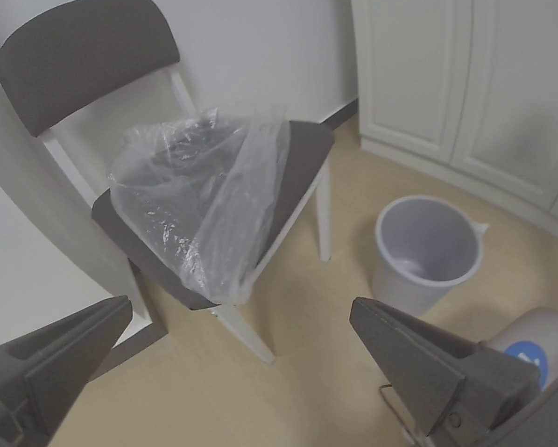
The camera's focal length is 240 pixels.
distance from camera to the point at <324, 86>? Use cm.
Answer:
102.3
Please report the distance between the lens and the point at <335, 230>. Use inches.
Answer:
32.1
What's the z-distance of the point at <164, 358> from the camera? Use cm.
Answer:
60.5
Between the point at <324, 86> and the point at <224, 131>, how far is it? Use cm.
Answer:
83.2
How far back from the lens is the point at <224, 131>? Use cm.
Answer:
41.4
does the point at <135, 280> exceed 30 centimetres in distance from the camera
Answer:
yep
